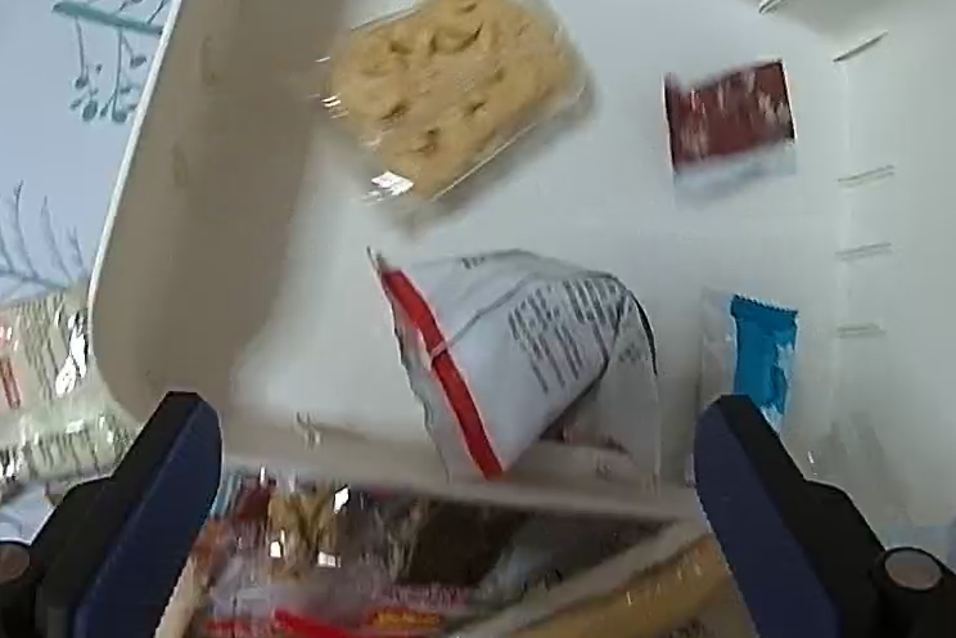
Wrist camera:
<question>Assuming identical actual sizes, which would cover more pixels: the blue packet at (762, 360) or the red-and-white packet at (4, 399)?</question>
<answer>The red-and-white packet.</answer>
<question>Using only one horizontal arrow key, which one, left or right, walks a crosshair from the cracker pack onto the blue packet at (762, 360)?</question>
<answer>Right.</answer>
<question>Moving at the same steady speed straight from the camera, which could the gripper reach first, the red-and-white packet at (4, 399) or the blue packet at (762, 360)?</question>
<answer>The red-and-white packet.</answer>
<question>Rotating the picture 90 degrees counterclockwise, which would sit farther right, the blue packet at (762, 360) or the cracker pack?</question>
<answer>The blue packet.</answer>
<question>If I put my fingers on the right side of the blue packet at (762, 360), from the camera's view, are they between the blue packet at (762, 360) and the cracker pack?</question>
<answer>No.</answer>
